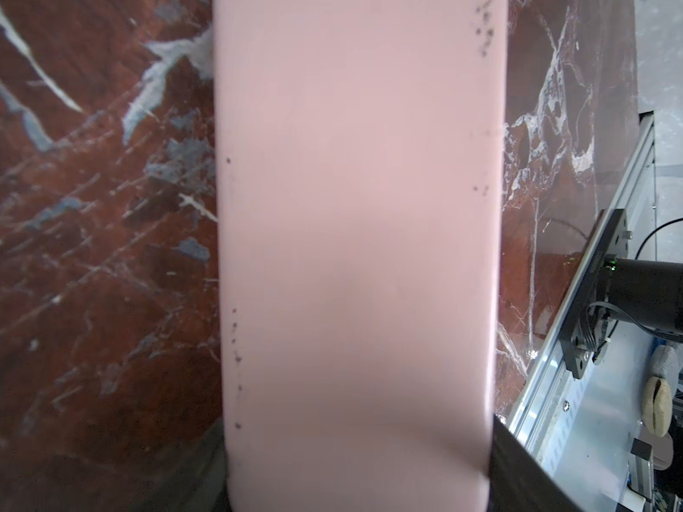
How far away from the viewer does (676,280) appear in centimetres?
25.3

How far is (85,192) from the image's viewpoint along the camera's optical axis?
0.247ft

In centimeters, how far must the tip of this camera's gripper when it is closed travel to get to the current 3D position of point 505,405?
17.7

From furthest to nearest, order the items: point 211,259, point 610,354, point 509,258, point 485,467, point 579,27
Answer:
point 610,354, point 579,27, point 509,258, point 211,259, point 485,467

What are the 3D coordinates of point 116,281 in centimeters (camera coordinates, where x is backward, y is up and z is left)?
(-8.0, -0.6, 5.9)

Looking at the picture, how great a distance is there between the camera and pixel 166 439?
89mm

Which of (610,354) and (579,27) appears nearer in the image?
(579,27)

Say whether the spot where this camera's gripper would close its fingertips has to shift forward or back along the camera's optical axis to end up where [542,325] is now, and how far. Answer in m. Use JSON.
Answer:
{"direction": "forward", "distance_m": 0.145}

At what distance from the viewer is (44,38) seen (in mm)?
70

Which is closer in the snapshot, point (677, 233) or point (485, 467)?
point (485, 467)

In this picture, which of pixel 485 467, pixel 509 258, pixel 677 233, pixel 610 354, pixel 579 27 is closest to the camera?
pixel 485 467

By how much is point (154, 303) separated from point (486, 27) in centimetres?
10.9

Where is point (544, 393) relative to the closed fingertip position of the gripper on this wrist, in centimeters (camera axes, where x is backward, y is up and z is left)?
(-15.8, -6.8, -18.1)

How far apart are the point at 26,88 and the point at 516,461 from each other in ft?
0.466

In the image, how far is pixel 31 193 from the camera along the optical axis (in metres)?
0.070

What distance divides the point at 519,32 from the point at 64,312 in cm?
26.3

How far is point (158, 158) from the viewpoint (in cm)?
8.3

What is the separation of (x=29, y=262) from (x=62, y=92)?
0.038 m

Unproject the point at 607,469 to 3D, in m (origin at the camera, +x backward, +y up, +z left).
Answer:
(-0.426, -0.315, -0.420)

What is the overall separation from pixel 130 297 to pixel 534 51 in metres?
0.269

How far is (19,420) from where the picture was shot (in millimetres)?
72

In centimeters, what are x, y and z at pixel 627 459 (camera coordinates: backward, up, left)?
(-52.5, -37.2, -55.9)

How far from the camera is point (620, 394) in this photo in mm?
436

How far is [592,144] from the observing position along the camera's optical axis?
27.9 centimetres

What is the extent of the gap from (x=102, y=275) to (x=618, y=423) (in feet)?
2.271

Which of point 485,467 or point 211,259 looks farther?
point 211,259

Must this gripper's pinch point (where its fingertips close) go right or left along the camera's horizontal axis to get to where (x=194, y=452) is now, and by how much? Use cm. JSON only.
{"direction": "left", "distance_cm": 4.6}
